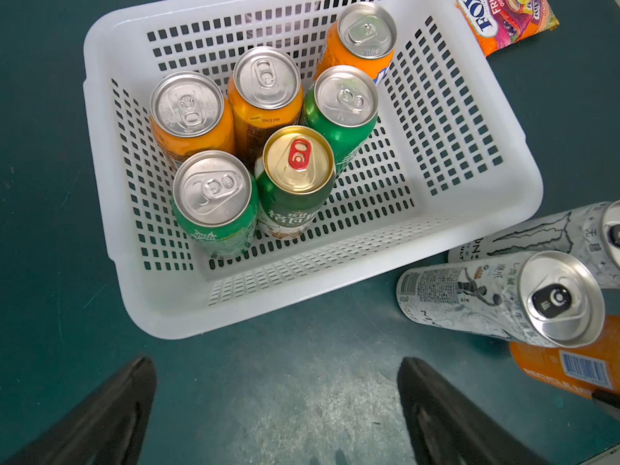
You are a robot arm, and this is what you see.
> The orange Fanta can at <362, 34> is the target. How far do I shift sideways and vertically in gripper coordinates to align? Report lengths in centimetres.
right by 7.4 centimetres and up by 12.3 centimetres
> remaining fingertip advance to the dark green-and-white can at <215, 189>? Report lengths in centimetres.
approx. 11.2 centimetres
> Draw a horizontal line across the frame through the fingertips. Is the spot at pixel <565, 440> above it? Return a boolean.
false
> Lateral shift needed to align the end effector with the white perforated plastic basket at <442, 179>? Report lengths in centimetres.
right by 18.8 centimetres
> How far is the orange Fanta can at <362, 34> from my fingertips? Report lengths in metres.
approx. 0.251 metres
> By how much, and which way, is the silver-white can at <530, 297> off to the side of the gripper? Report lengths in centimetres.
right by 15.5 centimetres
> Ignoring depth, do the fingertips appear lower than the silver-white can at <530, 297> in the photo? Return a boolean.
true
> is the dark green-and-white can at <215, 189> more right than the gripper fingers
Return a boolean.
false
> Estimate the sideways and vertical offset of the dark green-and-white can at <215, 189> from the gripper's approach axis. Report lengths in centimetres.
left by 4.3 centimetres and up by 2.6 centimetres
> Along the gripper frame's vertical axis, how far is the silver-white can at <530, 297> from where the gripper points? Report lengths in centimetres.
down by 2.1 centimetres
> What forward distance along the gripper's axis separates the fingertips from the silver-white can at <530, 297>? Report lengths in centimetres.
approx. 6.1 centimetres
